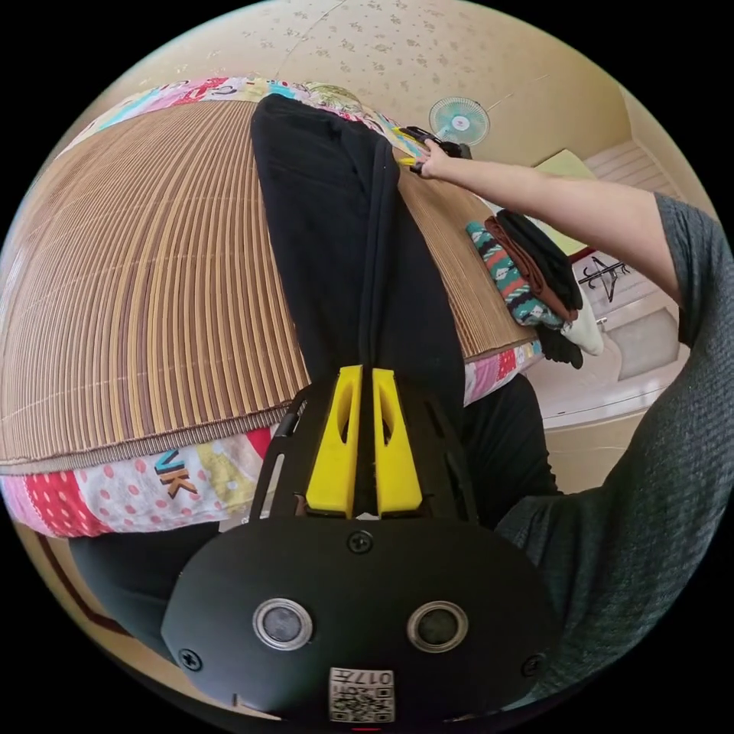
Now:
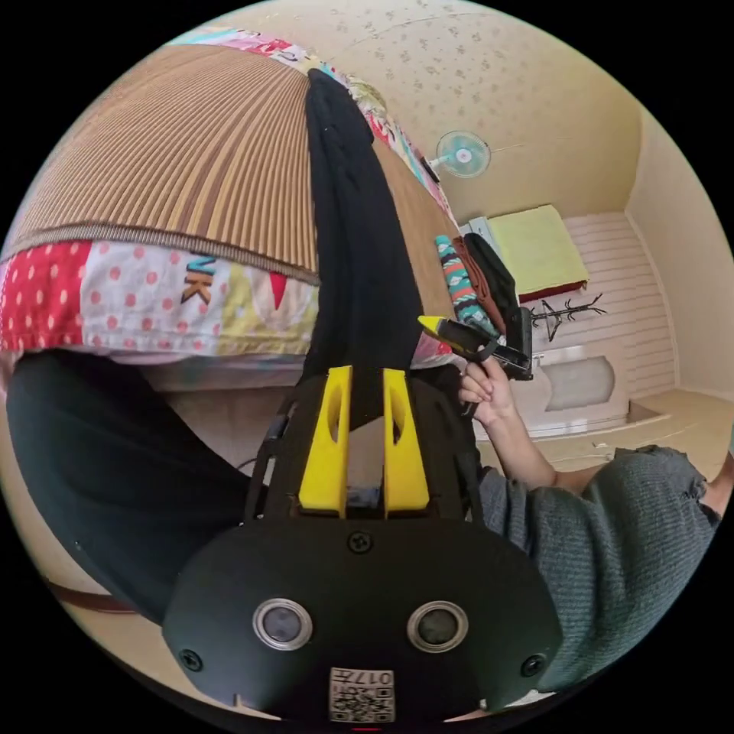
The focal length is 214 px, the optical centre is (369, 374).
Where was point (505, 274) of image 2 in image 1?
[556, 253]
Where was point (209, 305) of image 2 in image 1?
[199, 492]
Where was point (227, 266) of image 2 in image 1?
[192, 451]
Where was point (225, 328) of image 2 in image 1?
[226, 501]
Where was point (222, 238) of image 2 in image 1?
[172, 424]
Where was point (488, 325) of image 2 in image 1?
[549, 317]
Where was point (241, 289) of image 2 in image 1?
[221, 466]
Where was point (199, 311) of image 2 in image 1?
[193, 499]
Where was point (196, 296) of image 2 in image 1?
[182, 489]
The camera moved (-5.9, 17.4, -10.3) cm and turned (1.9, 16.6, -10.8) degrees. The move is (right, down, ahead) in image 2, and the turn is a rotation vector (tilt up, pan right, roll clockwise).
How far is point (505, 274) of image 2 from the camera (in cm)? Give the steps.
In image 1: (556, 253)
Lens distortion: too large to triangulate
Estimated depth ≈ 85.8 cm
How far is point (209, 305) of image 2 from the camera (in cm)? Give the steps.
In image 1: (199, 492)
Lens distortion: too large to triangulate
Estimated depth ≈ 20.5 cm
